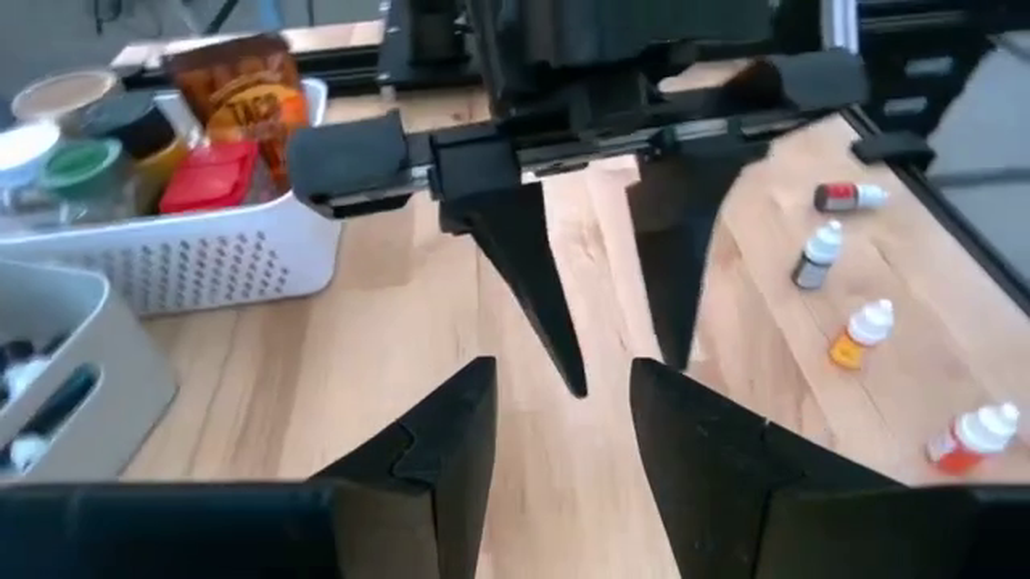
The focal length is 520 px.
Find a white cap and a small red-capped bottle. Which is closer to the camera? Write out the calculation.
White cap: at (871, 324), depth ≈ 27.6 cm
Small red-capped bottle: at (839, 195), depth ≈ 37.4 cm
Depths: 27.6 < 37.4
Closer to the camera: white cap
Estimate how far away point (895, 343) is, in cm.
31.0
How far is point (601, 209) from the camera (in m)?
0.40
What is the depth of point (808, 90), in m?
0.17
